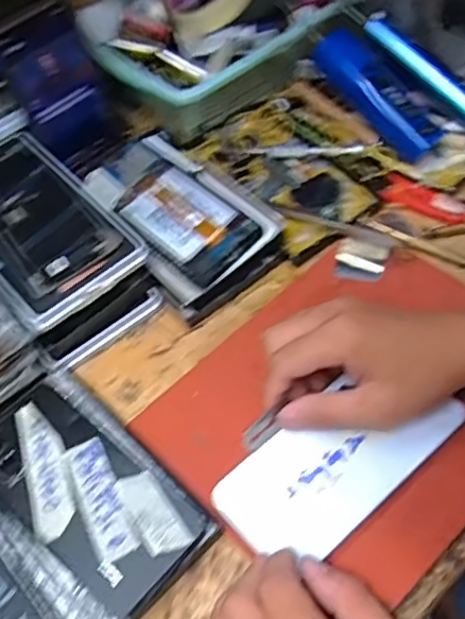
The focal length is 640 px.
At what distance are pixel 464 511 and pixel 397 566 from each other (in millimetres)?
54

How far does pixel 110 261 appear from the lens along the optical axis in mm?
459

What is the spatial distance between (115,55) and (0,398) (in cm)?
31.0

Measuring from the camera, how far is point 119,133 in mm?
597

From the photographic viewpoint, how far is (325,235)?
0.499 m

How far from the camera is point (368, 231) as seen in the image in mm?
485

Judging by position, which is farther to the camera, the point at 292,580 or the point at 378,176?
the point at 378,176

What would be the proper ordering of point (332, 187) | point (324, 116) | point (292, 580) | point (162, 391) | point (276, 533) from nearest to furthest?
point (292, 580), point (276, 533), point (162, 391), point (332, 187), point (324, 116)

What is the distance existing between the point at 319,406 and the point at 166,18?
0.415 meters

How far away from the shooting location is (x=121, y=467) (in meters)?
0.402

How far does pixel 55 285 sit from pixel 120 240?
0.057m

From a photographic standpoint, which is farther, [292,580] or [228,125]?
[228,125]

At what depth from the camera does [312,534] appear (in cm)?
37.5

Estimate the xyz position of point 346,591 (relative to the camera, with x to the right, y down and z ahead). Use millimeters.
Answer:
(59, 147, 330)

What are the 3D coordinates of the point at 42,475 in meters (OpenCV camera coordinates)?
(-0.121, 0.106, 0.400)

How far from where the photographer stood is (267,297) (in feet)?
1.624

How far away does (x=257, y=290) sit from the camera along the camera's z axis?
1.630 ft

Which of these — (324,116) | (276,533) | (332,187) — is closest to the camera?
(276,533)

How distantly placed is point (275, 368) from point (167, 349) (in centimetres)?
10.8

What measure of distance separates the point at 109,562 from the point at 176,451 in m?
0.084

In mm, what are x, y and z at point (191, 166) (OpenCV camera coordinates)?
(-34, -118, 530)

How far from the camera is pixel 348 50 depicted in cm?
53.1

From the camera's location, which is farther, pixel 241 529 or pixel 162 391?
pixel 162 391
